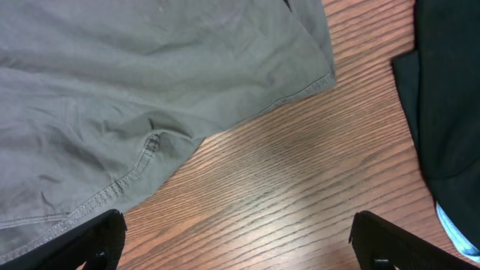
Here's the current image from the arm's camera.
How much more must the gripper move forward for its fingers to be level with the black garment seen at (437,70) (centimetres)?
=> 13.7
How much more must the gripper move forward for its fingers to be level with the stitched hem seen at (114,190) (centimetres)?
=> 14.8
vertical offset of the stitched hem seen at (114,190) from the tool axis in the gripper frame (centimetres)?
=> down: 10.0
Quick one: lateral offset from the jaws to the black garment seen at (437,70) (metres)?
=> right: 0.168
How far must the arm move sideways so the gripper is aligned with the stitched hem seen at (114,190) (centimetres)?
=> left: 14.0
